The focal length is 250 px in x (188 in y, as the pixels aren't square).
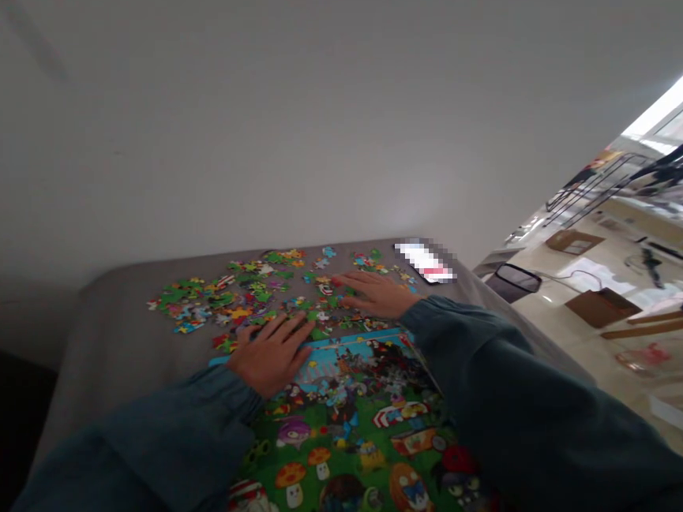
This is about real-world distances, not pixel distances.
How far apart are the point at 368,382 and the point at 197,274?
0.351m

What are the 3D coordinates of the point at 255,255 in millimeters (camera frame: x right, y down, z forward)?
(-168, 1, 490)

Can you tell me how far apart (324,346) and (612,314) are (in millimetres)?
2026

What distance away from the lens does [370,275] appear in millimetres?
428

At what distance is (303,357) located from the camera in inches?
13.00

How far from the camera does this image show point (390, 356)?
0.368m

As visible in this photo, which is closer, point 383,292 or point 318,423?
point 318,423

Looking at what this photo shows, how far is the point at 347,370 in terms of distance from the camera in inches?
13.21

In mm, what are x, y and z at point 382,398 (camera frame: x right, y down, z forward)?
(53, 243, 310)

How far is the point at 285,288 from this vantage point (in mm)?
441

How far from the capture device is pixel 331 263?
0.521 m

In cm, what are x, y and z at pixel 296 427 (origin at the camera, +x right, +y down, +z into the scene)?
(-5.0, 25.5, 26.5)

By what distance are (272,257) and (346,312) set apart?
205 mm

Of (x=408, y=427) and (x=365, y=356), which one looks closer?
(x=408, y=427)

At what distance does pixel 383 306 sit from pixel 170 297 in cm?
31.7

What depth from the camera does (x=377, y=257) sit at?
0.563m

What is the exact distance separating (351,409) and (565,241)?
2866 mm

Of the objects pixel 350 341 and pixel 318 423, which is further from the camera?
pixel 350 341

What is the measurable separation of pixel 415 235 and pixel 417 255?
2.97 inches

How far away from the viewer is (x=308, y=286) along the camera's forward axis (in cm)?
45.5

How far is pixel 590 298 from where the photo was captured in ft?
5.363
